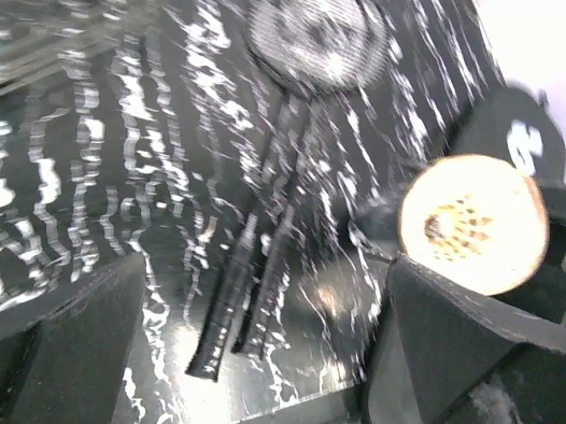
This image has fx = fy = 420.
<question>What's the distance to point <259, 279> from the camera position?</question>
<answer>About 20.3 inches</answer>
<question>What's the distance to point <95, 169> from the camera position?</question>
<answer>About 18.9 inches</answer>
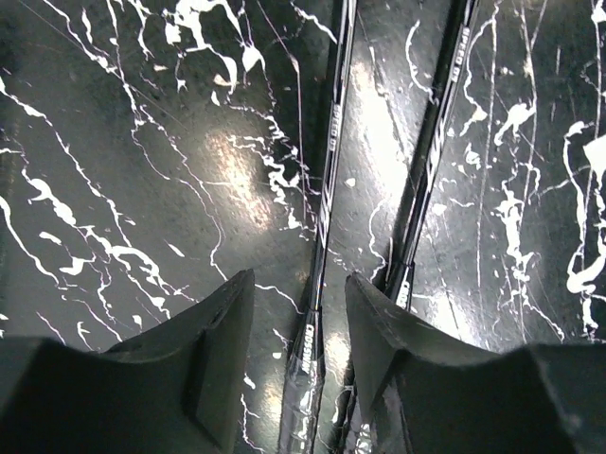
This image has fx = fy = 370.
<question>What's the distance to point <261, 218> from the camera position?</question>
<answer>About 7.7 inches</answer>
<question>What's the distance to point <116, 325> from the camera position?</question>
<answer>About 9.1 inches</answer>
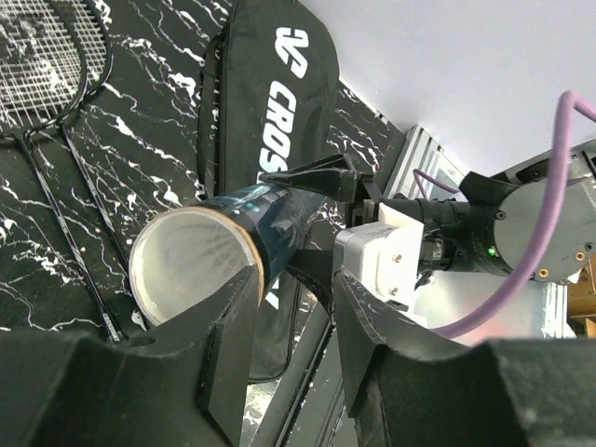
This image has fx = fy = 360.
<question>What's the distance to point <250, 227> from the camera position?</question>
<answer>About 7.3 inches</answer>
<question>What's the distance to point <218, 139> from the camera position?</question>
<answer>About 21.3 inches</answer>
